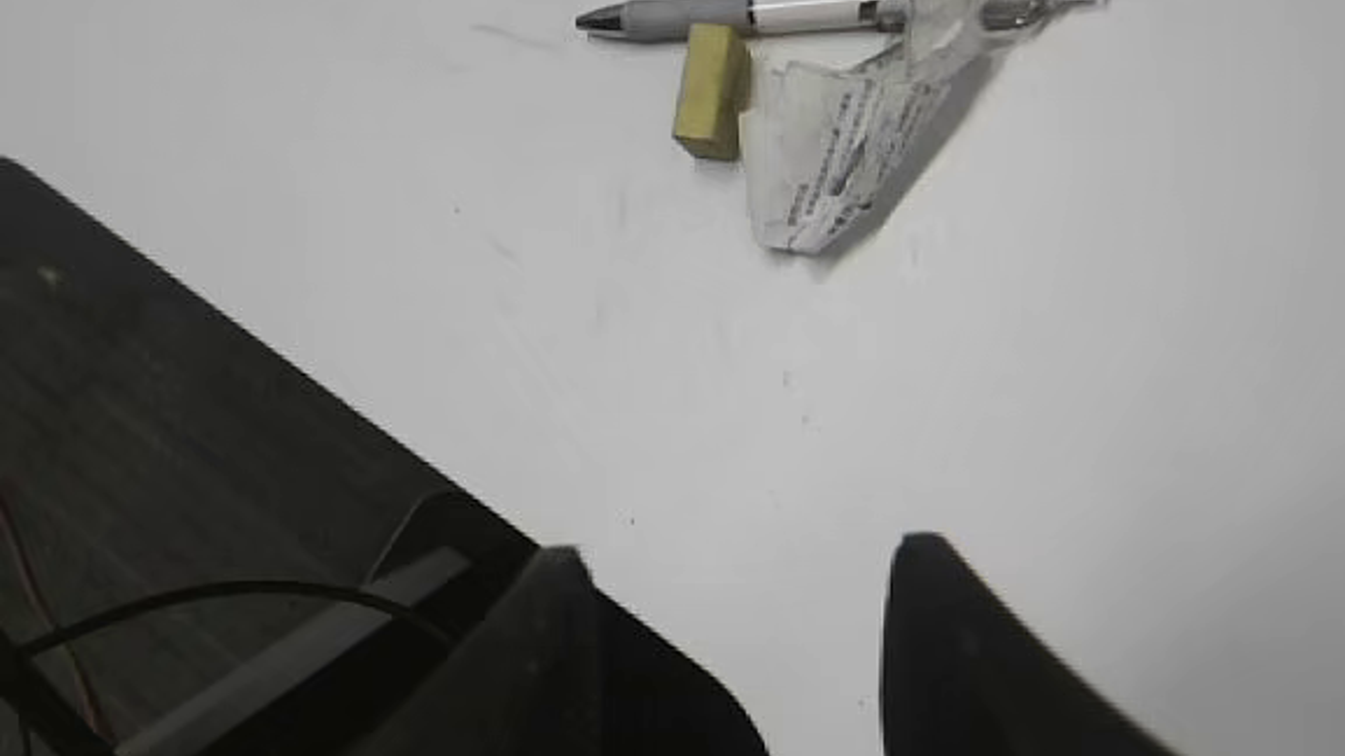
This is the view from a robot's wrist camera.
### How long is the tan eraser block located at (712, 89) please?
0.034 meters

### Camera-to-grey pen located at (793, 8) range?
0.312 meters

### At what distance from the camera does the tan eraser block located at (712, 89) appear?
0.298 meters

